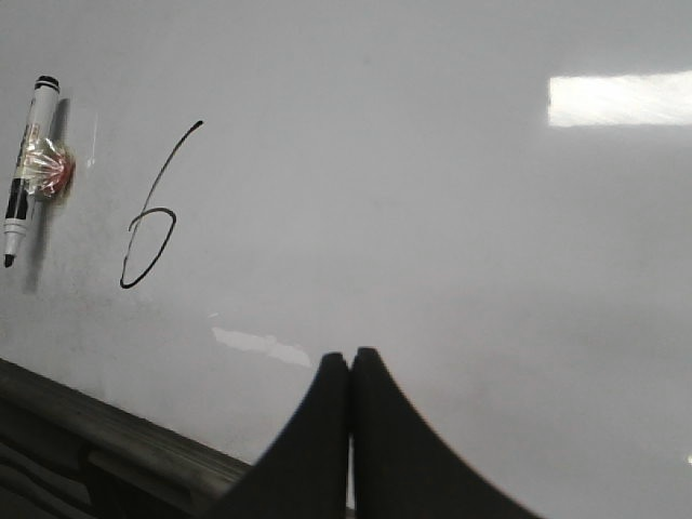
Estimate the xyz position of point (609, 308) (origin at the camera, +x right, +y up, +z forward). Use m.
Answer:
(0.095, -0.022, 0.196)

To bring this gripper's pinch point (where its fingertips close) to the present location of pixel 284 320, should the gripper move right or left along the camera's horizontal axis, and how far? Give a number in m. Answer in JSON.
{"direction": "left", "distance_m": 0.033}

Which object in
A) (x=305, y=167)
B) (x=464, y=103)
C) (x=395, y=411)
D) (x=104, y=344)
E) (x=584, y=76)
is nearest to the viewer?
(x=395, y=411)

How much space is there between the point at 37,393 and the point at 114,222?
0.374 feet

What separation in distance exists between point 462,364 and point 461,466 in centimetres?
14.8

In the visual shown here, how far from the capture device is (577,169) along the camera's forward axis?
21.3 cm

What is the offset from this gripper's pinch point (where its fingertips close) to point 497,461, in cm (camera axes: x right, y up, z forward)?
(5.5, -4.8, 8.3)

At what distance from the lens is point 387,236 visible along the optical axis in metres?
0.246

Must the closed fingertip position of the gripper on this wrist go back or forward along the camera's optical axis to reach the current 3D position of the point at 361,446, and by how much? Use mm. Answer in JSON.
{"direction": "back", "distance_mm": 32}

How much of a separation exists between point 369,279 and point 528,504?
10.9 centimetres

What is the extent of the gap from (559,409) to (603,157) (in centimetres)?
9.9

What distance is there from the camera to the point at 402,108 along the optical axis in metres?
0.260

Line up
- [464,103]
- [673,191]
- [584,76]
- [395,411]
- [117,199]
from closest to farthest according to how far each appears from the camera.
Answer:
1. [395,411]
2. [673,191]
3. [584,76]
4. [464,103]
5. [117,199]

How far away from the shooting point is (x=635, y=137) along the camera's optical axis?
206 millimetres

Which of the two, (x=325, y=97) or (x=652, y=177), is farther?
(x=325, y=97)

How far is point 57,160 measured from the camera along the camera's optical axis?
373 mm

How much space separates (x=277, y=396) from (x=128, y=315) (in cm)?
11.9

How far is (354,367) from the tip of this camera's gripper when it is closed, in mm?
14

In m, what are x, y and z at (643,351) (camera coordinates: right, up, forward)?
(0.103, -0.036, 0.187)

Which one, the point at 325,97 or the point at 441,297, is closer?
the point at 441,297

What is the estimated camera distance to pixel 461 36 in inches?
10.04

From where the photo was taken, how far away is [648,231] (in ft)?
0.643

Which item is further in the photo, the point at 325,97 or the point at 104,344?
the point at 104,344

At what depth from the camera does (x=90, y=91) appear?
39.8cm

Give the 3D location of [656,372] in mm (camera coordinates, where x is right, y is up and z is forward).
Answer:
(105, -43, 184)

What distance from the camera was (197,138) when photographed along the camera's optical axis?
324 millimetres

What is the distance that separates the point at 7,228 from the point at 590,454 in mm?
355
